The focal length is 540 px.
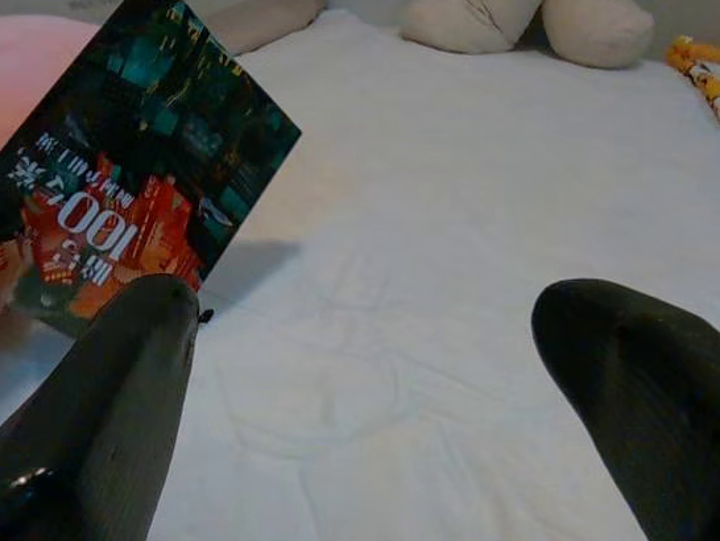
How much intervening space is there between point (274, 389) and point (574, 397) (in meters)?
0.258

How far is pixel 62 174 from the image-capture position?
27.9 centimetres

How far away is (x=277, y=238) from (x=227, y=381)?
159 millimetres

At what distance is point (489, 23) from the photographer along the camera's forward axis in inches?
39.28

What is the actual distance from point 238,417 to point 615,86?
0.873 m

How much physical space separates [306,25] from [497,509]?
1.040m

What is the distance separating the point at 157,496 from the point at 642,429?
0.073 m

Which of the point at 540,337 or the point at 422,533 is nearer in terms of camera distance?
the point at 540,337

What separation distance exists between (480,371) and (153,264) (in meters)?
0.222

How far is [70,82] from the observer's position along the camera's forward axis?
0.270m

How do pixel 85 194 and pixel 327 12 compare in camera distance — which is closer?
pixel 85 194

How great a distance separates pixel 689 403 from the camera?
68mm

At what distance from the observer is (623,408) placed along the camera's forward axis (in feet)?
0.264

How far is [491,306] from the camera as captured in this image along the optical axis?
1.366ft

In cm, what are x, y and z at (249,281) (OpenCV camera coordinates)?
(-8.5, 0.9, 40.6)

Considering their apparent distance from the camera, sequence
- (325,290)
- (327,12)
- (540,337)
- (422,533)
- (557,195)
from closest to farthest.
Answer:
(540,337)
(422,533)
(325,290)
(557,195)
(327,12)

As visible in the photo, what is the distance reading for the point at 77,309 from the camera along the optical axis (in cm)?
30.2

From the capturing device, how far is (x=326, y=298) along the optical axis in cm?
40.2

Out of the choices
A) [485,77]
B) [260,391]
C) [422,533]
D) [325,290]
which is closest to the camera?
[422,533]

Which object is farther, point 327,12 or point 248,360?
point 327,12

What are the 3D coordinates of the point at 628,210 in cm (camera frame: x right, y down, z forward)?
(27.9, -6.3, 56.6)

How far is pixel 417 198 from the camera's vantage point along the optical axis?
1.778 ft

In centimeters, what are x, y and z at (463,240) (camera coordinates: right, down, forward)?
(9.3, -2.7, 48.7)
